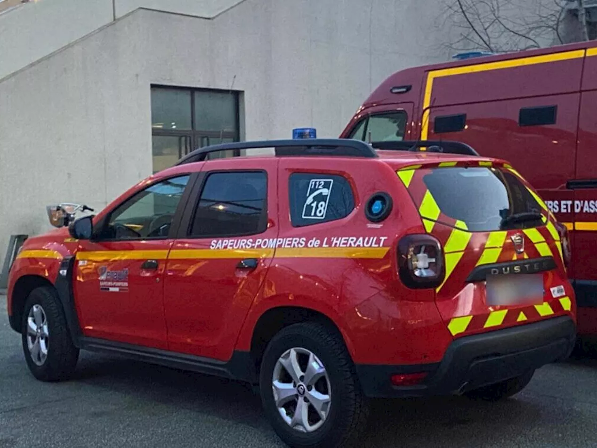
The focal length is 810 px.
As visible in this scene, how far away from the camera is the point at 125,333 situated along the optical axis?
19.0 ft

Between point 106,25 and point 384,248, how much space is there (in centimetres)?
1003

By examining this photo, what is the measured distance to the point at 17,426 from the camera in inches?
211

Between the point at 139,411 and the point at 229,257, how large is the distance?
140 centimetres

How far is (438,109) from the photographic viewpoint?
7.54m

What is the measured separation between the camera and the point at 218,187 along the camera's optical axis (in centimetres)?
542

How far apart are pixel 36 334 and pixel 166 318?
1.68 m

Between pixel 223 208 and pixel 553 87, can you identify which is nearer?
pixel 223 208

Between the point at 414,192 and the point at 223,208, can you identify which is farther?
the point at 223,208

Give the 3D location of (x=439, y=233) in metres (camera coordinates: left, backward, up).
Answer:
(-0.75, -4.33, -0.05)

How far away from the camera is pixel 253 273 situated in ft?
16.0

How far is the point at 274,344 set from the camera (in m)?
4.80

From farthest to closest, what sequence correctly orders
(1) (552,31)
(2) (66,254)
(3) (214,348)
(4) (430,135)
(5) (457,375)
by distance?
(1) (552,31)
(4) (430,135)
(2) (66,254)
(3) (214,348)
(5) (457,375)

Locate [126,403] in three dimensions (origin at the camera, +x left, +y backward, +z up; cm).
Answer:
(124, -585, -129)

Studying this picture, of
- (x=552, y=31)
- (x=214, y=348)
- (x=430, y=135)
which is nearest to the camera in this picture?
(x=214, y=348)

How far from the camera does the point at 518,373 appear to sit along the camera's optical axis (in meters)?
4.65

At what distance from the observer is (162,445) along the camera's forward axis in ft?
16.0

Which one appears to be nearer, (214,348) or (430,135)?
(214,348)

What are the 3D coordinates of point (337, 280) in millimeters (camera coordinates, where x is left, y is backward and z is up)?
(-214, -4438, -308)

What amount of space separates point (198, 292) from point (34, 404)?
5.48 feet

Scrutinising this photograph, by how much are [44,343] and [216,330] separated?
2044 mm

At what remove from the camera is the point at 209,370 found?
5.20 metres

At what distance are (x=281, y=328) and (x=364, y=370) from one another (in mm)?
751
